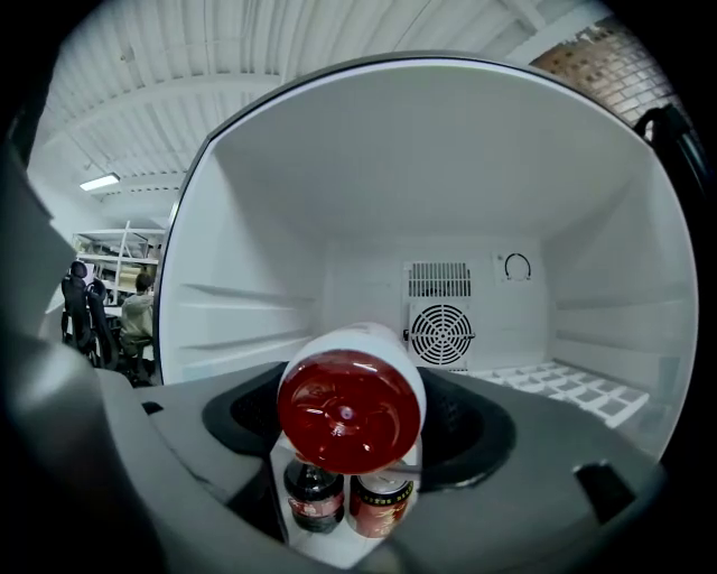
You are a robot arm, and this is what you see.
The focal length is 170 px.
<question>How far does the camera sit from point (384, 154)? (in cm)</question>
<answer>10.8</answer>
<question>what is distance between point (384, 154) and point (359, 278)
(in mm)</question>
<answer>182</answer>
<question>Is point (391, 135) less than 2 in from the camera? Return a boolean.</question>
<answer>false</answer>
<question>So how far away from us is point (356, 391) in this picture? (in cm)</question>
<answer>7.4</answer>
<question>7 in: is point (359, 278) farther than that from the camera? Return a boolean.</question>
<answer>true</answer>
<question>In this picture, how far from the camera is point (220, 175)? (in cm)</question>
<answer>10.2</answer>
